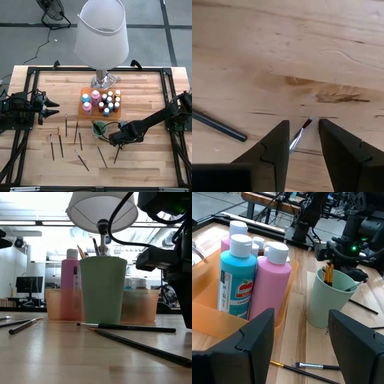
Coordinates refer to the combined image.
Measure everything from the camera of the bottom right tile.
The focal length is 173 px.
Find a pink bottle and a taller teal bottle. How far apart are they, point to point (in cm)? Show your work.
Pink bottle: pixel (270, 278), depth ≈ 24.7 cm
Taller teal bottle: pixel (234, 281), depth ≈ 24.8 cm
Difference across the image ≈ 5.2 cm
Depth difference = 24.8 − 24.7 = 0.1 cm
Total distance = √(difference across the image² + depth difference²) = √(5.2² + 0.1²) = 5.2 cm
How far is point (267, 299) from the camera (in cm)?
26.9
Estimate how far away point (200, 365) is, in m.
0.035
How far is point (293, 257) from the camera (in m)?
0.637
